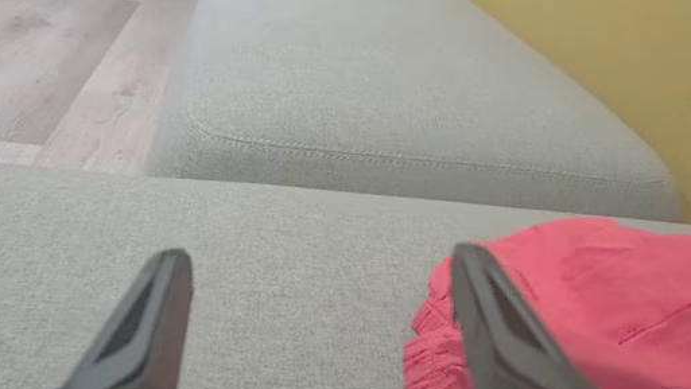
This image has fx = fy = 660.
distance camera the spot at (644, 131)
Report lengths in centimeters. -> 84.4 cm
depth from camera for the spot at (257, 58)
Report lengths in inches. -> 29.5 in
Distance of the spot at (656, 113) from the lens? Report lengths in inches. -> 32.6 in
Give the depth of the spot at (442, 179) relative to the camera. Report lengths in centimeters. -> 64.5 cm
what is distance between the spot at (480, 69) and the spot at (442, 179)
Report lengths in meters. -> 0.237 m
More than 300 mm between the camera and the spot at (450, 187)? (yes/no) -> yes
